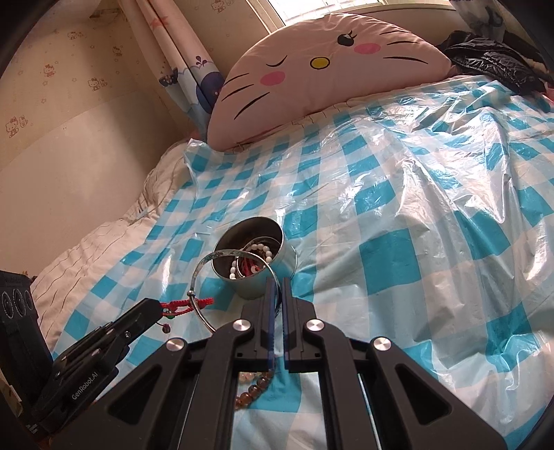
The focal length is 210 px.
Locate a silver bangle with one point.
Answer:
(207, 277)

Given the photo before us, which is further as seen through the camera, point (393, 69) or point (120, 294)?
point (393, 69)

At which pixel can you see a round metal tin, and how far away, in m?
[249, 287], 0.231 m

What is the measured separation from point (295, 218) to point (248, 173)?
364 mm

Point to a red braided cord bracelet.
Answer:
[187,306]

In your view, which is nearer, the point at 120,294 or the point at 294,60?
the point at 120,294

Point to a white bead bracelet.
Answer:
(256, 247)

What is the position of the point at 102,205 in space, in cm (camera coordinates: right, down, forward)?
(-72.7, -11.3, 65.3)

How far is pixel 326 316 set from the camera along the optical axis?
0.187 m

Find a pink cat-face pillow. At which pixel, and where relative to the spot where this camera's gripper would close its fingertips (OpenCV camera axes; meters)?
[325,69], offset (0.171, -0.628, 0.463)

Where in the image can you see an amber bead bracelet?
(255, 387)

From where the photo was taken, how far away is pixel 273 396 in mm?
143

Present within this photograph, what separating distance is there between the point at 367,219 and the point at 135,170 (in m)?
1.021

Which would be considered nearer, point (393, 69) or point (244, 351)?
point (244, 351)

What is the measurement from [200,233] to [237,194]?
16.0 cm

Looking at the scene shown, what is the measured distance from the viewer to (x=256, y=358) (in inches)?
2.62

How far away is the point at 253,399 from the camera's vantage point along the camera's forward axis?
0.147 m

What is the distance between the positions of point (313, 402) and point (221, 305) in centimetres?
17.0

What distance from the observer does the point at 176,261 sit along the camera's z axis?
0.386 metres

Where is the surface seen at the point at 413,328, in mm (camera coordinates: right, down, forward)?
(109, 78, 135)

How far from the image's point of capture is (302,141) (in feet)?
2.039

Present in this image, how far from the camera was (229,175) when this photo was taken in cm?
68.0

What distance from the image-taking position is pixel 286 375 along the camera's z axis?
0.155m
